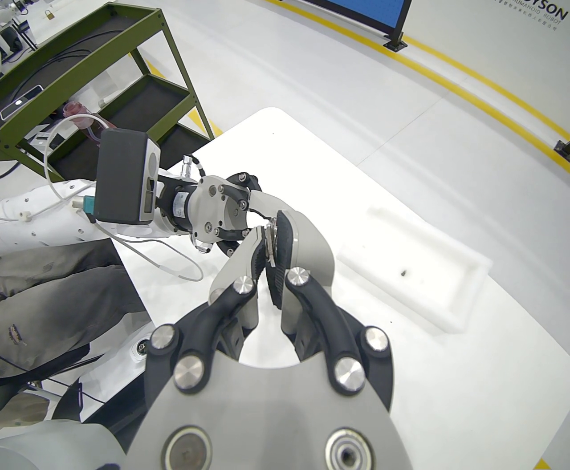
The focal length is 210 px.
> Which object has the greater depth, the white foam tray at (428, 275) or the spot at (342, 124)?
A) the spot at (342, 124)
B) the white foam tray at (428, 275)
A
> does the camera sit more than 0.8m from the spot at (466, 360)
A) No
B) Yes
A
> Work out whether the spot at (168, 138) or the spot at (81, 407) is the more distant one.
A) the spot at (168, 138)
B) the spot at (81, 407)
A
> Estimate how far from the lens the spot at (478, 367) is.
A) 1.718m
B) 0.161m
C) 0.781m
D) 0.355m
D
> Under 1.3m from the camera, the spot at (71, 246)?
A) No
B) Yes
B
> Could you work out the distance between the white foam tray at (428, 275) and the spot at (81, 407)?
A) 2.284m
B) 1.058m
B
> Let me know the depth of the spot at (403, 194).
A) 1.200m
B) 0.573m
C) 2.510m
A
